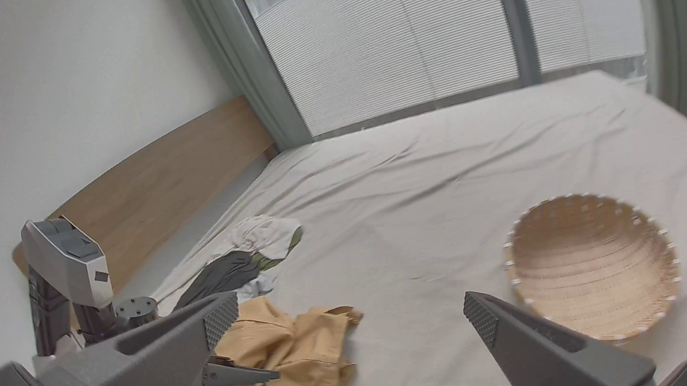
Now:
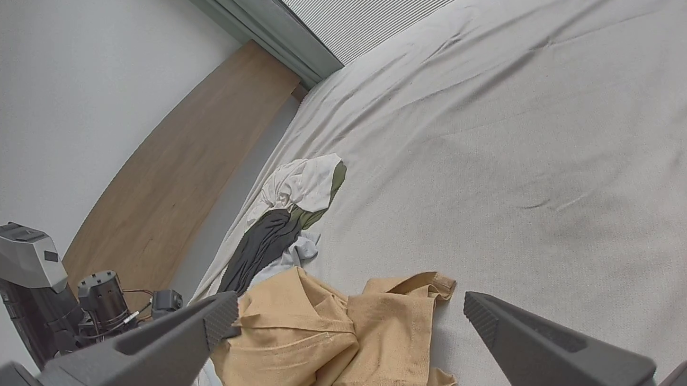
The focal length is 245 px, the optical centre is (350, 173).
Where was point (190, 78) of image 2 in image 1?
[183, 112]
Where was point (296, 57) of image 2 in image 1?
[277, 123]
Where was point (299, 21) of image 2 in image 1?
[288, 94]
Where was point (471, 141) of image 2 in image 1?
[390, 234]
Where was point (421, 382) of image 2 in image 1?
[336, 356]
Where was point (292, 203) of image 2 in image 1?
[255, 249]
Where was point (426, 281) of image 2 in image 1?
[346, 311]
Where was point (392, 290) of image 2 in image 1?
[326, 312]
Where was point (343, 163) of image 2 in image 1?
[301, 228]
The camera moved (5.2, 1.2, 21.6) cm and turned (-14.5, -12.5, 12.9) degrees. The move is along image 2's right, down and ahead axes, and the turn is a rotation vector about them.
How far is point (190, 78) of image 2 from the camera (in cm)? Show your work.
In image 1: (183, 112)
Lens distortion: too large to triangulate
Estimated depth: about 104.3 cm
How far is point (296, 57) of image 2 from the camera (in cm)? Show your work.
In image 1: (277, 123)
Lens distortion: too large to triangulate
Estimated depth: about 129.8 cm
